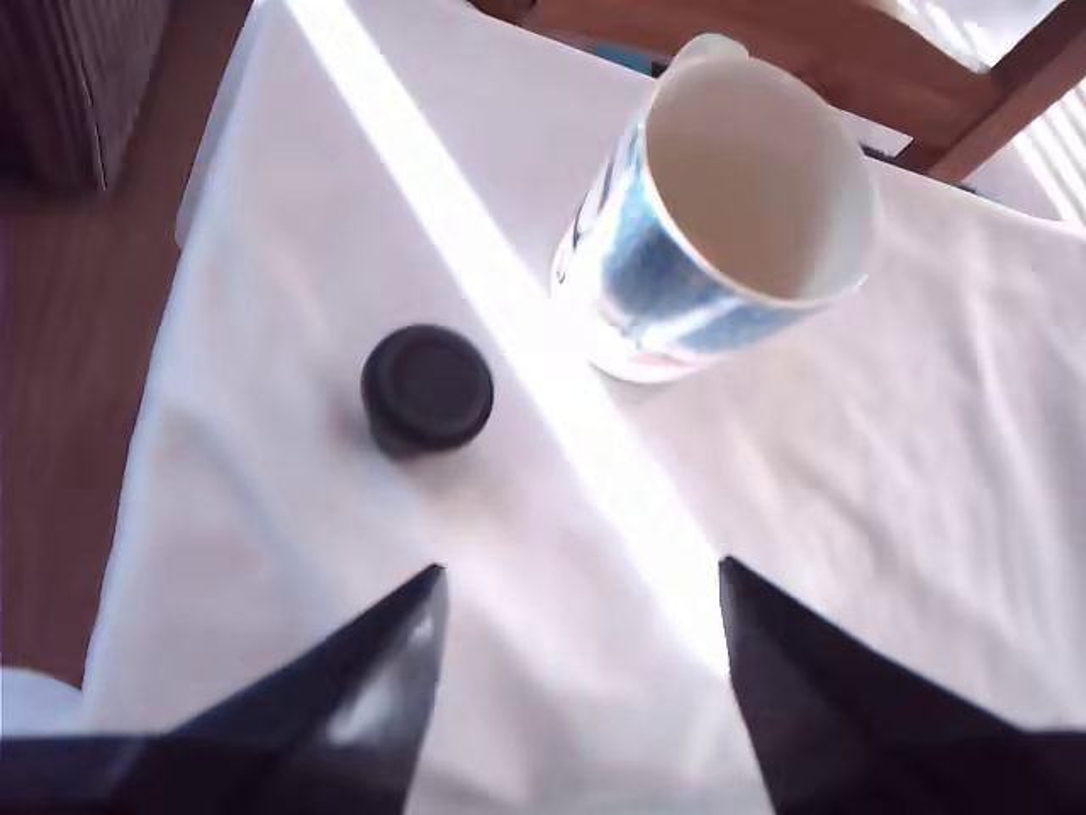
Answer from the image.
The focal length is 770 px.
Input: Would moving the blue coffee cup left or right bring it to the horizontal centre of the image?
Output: left
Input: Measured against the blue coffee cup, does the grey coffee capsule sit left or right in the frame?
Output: left
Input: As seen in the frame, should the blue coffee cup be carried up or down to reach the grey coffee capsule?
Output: down
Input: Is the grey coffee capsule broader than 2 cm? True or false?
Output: true
